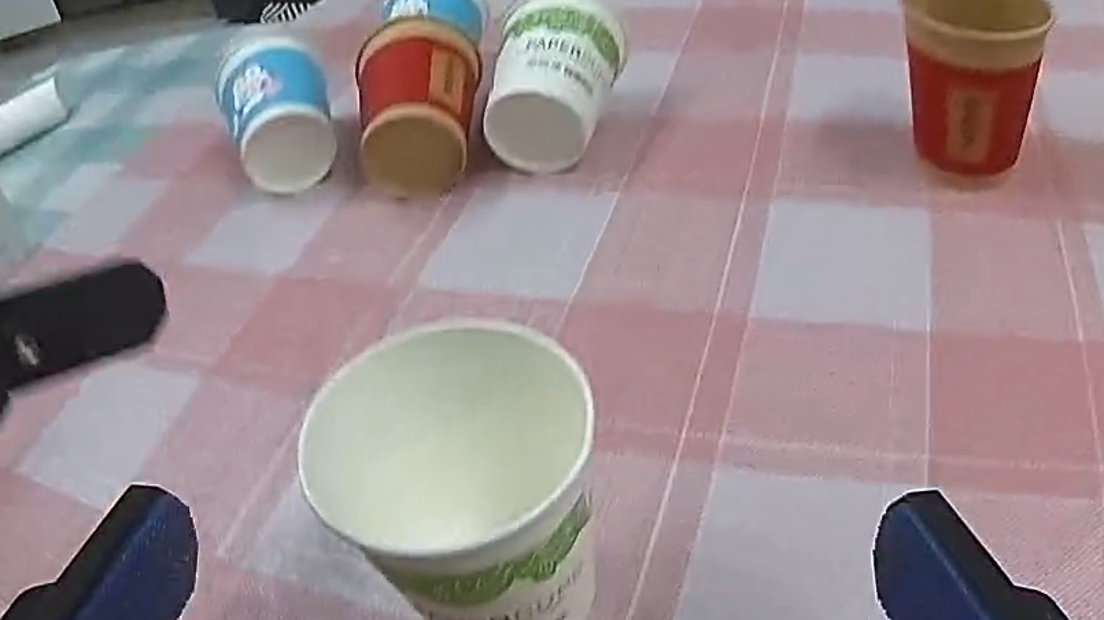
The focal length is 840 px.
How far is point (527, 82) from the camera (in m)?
0.405
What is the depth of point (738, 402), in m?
0.296
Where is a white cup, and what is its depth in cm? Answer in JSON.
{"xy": [561, 61], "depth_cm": 41.5}
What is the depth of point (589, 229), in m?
0.393
